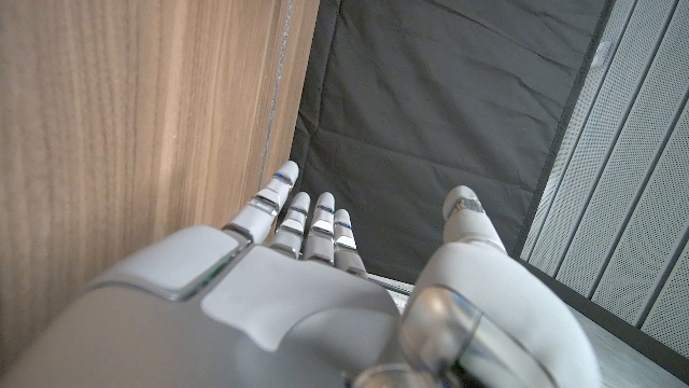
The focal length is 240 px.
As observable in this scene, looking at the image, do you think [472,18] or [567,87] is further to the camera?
[567,87]

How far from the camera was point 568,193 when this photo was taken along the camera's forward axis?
1.45 meters

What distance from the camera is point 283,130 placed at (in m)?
0.54

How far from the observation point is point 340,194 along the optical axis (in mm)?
731

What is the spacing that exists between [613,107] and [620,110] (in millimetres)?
45

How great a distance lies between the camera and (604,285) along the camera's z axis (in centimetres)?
118.0

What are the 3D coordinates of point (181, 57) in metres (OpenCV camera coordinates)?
(-0.118, -0.095, 0.169)

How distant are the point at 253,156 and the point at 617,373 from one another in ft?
4.28

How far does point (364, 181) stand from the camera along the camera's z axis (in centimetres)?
73.1

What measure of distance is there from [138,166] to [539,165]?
100.3 cm

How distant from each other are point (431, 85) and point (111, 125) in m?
0.73

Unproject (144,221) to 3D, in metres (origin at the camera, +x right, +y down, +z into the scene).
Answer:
(-0.145, 0.013, 0.170)

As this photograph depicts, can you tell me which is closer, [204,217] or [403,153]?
[204,217]

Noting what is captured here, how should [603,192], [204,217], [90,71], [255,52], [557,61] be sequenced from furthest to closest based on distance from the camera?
[603,192], [557,61], [255,52], [204,217], [90,71]

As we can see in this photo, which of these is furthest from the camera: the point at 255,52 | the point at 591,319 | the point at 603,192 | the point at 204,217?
the point at 603,192

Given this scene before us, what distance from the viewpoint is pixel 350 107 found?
683 millimetres

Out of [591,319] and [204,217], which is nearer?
[204,217]

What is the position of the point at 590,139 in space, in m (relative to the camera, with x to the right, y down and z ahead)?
(1.424, -0.342, 1.409)

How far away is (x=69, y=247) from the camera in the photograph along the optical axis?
0.398ft

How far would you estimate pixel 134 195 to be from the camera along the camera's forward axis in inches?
6.13

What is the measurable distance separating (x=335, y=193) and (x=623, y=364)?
120.3cm

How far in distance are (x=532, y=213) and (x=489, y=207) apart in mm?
166

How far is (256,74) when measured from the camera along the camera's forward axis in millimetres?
312
